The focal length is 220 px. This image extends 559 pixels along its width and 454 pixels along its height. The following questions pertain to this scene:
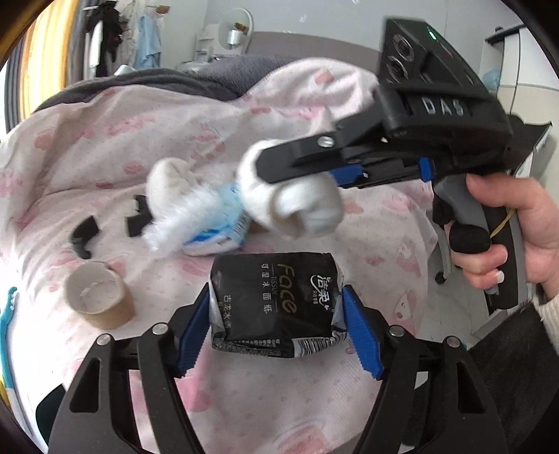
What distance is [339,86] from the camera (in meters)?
0.258

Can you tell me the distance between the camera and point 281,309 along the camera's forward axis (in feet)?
0.322

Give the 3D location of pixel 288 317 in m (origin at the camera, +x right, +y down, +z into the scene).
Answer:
(0.005, 0.041, 0.096)

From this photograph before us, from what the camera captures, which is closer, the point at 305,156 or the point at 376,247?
the point at 305,156

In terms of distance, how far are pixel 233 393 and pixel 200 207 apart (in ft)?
0.412

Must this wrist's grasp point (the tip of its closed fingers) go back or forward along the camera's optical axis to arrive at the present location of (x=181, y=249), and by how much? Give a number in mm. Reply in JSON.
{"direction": "forward", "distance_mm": 33}

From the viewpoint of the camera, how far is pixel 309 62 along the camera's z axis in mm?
258

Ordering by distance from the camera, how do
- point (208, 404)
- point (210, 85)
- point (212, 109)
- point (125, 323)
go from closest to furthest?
1. point (208, 404)
2. point (125, 323)
3. point (212, 109)
4. point (210, 85)

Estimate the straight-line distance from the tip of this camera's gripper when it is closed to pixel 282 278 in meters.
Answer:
0.022

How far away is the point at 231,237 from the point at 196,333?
0.276 feet

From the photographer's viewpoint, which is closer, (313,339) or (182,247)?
(313,339)

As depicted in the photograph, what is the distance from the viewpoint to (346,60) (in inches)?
51.70

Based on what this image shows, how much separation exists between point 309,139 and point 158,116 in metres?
0.263

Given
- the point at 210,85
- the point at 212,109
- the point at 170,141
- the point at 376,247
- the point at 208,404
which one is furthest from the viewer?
the point at 210,85

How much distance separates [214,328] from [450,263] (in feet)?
3.609

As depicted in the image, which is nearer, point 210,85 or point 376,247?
point 376,247

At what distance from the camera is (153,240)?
133mm

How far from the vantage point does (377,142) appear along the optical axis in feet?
0.250

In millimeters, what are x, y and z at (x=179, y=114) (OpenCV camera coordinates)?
(-137, -163, 246)

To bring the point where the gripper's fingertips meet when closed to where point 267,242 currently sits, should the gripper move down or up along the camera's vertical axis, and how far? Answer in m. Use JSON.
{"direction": "up", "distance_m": 0.025}

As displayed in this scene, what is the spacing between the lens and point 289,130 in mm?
299

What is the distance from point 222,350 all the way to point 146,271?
0.093 metres

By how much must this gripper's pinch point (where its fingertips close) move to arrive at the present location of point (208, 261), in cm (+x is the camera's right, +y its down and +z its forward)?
(-5.4, -1.2, 2.9)

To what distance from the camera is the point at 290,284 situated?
11.0cm

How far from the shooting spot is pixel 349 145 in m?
0.080

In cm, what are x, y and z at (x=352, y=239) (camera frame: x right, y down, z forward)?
(7.8, 0.8, 21.5)

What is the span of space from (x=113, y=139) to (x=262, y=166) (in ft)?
0.842
